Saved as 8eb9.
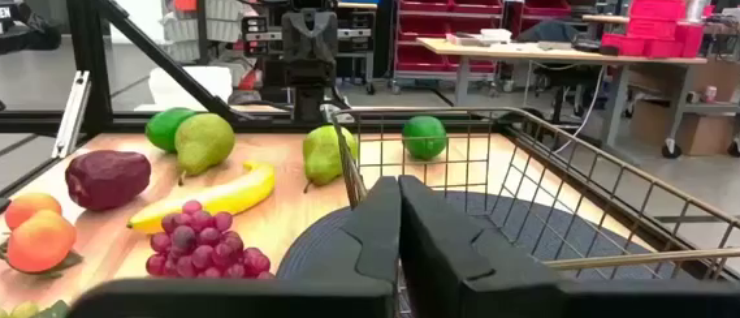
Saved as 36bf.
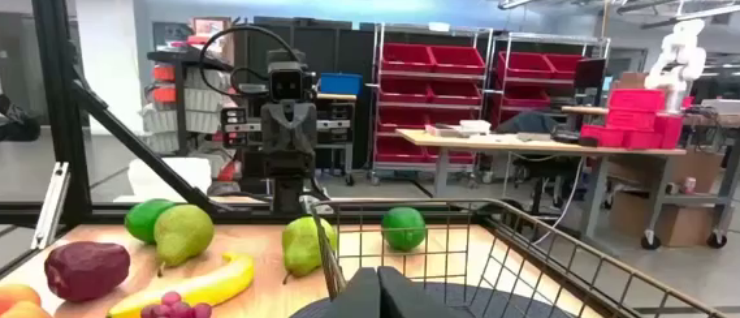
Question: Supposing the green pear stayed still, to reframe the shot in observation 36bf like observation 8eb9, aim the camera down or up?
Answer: Down.

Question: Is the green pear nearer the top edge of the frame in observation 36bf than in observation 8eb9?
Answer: No.

